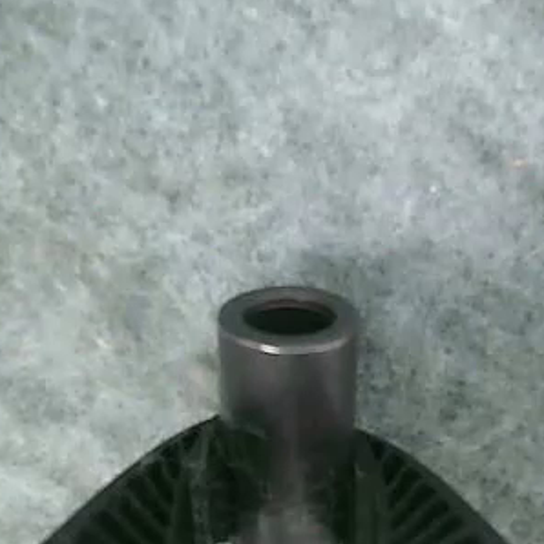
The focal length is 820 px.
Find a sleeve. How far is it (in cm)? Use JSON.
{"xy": [287, 366], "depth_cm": 10.4}
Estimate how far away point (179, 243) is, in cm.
12.3
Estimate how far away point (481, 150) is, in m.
0.124
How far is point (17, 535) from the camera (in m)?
0.128
